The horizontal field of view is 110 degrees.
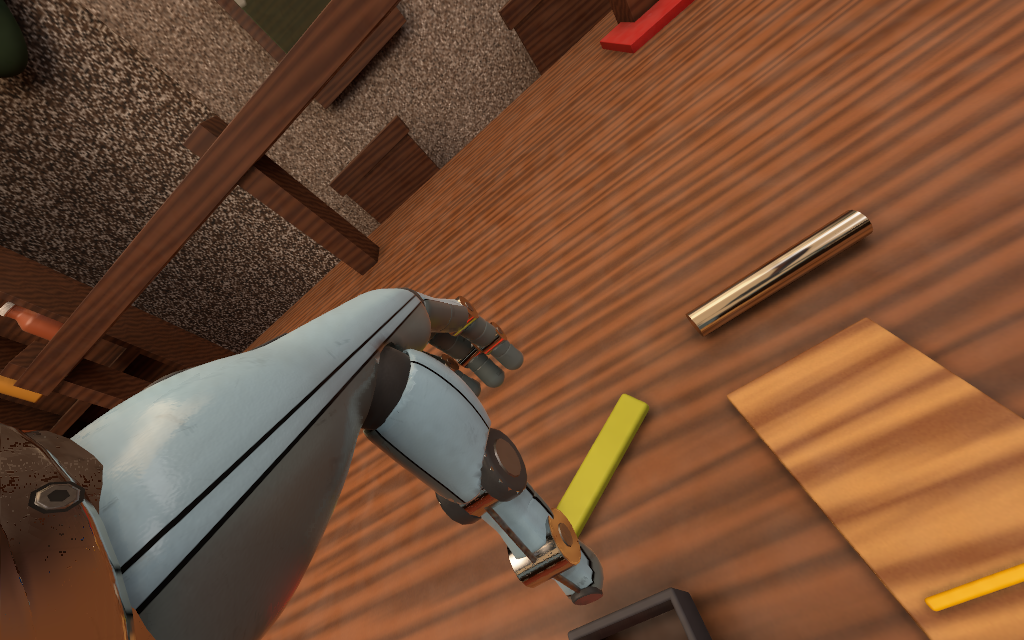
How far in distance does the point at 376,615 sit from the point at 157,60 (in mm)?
2363

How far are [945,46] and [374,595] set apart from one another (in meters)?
0.874

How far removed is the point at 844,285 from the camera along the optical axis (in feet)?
1.035

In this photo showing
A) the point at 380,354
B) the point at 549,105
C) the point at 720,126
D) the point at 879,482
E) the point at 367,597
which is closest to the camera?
the point at 380,354

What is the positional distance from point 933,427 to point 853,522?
0.080 m

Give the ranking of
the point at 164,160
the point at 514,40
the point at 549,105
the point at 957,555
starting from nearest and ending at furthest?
the point at 957,555 < the point at 549,105 < the point at 514,40 < the point at 164,160

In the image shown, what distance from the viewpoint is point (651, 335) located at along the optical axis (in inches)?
15.88

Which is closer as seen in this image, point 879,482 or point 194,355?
point 879,482

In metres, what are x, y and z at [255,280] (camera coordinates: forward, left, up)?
(2.475, 1.741, 0.268)

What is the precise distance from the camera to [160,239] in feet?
3.122

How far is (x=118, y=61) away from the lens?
1688mm

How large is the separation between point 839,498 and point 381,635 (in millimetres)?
456

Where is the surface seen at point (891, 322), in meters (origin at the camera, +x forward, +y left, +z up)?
(0.282, -0.293, -0.002)

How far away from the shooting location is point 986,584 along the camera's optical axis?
0.189 meters

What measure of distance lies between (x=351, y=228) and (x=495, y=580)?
1051mm

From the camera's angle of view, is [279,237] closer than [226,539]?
No

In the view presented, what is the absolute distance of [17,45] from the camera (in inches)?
58.93

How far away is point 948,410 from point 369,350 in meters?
0.348

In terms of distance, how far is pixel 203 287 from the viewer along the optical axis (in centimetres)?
242.9

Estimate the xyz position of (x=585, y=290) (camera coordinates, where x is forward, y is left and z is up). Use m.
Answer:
(0.506, -0.102, 0.041)

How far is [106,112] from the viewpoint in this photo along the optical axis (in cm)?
178.8

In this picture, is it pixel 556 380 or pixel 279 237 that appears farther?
pixel 279 237

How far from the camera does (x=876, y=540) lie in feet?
0.727
